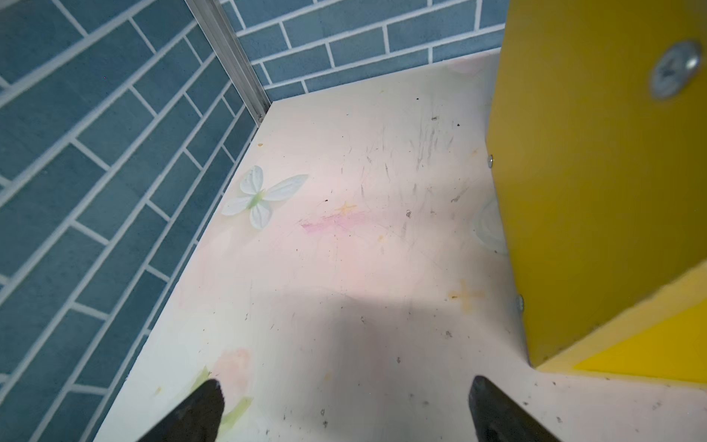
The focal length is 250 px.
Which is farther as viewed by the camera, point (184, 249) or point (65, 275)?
point (184, 249)

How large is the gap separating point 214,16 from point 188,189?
248 millimetres

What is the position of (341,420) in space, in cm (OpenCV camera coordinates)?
(-0.8, 12.2, 15.5)

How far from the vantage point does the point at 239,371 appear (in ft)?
0.633

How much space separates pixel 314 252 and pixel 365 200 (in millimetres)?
74

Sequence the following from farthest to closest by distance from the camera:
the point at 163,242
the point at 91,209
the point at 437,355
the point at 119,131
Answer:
the point at 163,242 > the point at 119,131 > the point at 91,209 > the point at 437,355

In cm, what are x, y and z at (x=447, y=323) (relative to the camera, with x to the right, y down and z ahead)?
(6.5, 6.8, 17.4)

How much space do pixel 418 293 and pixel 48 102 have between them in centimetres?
37.2

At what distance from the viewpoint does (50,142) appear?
23.1 centimetres

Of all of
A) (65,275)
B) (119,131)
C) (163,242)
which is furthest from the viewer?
(163,242)

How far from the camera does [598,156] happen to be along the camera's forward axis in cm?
8.9

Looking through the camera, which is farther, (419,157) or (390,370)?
(419,157)

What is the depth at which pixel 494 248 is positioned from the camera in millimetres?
198

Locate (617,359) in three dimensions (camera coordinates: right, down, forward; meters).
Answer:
(0.137, 0.067, 0.131)

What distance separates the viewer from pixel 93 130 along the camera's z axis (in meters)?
0.263

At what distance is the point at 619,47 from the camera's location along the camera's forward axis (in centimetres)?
8.2

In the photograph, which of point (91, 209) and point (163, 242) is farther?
point (163, 242)

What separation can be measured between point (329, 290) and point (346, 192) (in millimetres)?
108

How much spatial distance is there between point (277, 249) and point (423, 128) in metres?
0.211

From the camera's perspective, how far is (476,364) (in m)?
0.156

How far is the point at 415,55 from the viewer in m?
0.418

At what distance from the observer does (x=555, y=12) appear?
0.125 meters

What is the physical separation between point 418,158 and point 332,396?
0.226m
